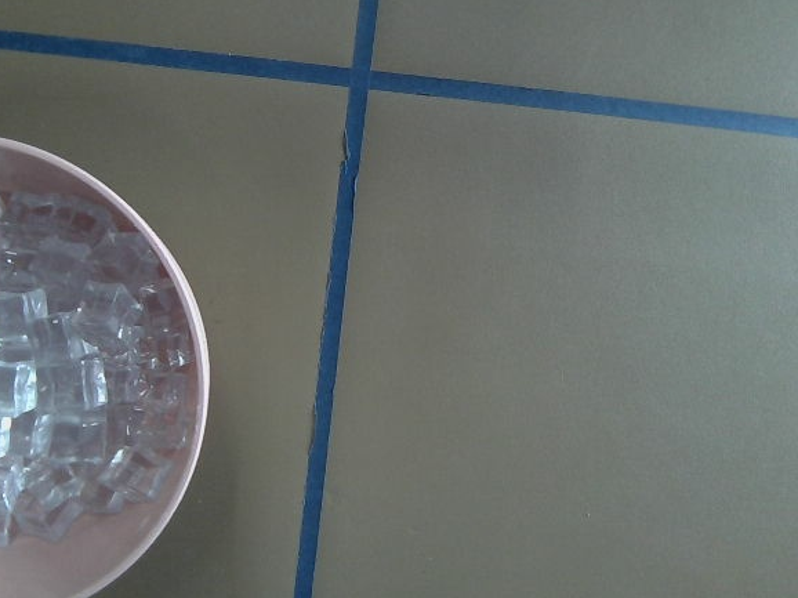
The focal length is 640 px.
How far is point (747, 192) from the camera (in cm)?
34.7
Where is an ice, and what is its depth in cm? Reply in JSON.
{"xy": [135, 471], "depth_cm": 30.4}
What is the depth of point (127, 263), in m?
0.30
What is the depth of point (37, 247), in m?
0.30
